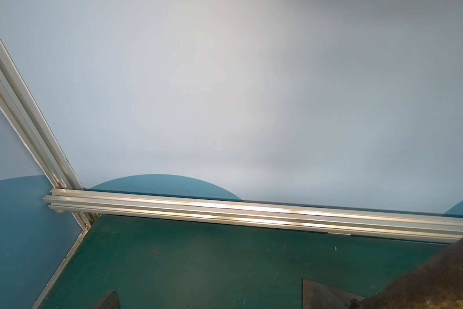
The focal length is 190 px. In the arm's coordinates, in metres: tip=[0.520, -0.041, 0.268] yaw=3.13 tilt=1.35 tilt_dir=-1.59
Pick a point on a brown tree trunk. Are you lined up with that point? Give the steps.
Brown tree trunk: pixel (435, 303)
Going straight down, the gripper lands: below the image
Offset right in the image ≈ 0.168 m
Offset up in the image ≈ 0.015 m
Image right, in the arm's axes = (cos(yaw), sin(yaw)) = (cos(3.13), sin(3.13)) = (-1.000, 0.012)
Image up, in the arm's axes = (-sin(yaw), cos(yaw)) = (-0.012, -1.000)
Move = offset right × image right + offset up × image up = 0.168 × (-1.000, 0.012) + 0.015 × (-0.012, -1.000) = (-0.168, -0.013) m
New position = tip + move = (0.520, -0.041) + (-0.168, -0.013) = (0.352, -0.054) m
Length of the move = √((-0.168)² + (-0.013)²) = 0.169 m
Lined up (within 0.02 m)? 0.169 ≥ 0.02, so no
